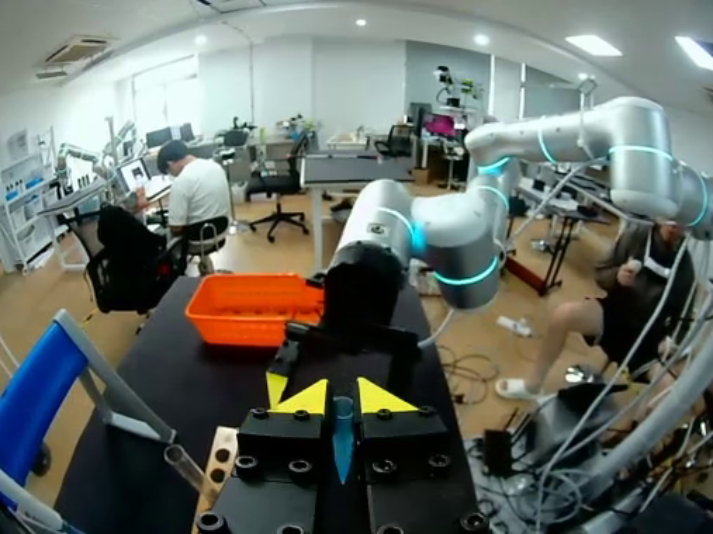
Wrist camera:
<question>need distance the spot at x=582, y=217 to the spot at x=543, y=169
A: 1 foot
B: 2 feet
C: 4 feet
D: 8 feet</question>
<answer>D</answer>
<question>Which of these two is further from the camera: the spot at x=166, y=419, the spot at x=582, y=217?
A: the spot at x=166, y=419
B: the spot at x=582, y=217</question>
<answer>B</answer>
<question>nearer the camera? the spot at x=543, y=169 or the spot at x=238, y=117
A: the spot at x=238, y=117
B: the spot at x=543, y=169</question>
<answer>B</answer>
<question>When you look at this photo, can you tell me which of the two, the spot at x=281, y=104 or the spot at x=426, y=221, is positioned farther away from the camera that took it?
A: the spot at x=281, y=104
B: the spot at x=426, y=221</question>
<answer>A</answer>
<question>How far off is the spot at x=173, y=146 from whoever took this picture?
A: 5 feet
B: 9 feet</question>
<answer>A</answer>
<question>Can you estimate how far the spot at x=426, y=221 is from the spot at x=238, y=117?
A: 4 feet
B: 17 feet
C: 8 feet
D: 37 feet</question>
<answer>B</answer>
